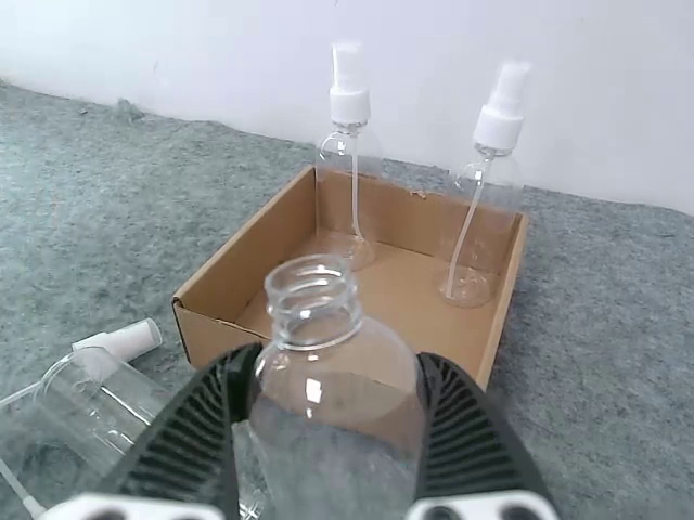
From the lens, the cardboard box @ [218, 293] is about 266 millimetres away.
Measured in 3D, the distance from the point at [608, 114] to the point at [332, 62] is 224 millimetres.
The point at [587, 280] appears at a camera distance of 314 millimetres.
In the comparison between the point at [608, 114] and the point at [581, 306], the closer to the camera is the point at [581, 306].
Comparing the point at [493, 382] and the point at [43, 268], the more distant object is the point at [43, 268].
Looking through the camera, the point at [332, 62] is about 420 millimetres away.
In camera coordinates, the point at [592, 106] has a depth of 376 millimetres.
